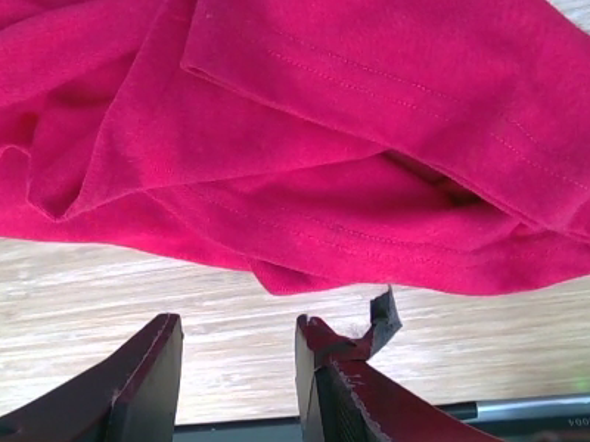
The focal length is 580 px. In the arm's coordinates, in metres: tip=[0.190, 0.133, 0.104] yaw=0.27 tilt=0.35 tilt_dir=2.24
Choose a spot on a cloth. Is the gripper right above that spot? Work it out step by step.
Cloth: at (311, 97)
Spot straight below the gripper: (265, 216)
Gap right in the picture: about 0.012 m
Gap up in the picture: about 0.041 m
Picture right, in the arm's axes = (cos(yaw), sin(yaw)) = (cos(0.27), sin(0.27)) = (0.964, 0.267)
Picture up, in the arm's axes = (-sin(yaw), cos(yaw)) = (-0.267, 0.964)
Move = gap right * picture right + gap up * picture up = 0.012 * (0.964, 0.267) + 0.041 * (-0.267, 0.964) = (0.001, 0.043) m
New position = tip + move = (0.190, 0.133) + (0.001, 0.043) = (0.191, 0.176) m
Length of the move = sqrt(0.001^2 + 0.043^2) = 0.043 m
Lined up (within 0.02 m)? 0.043 >= 0.02, so no
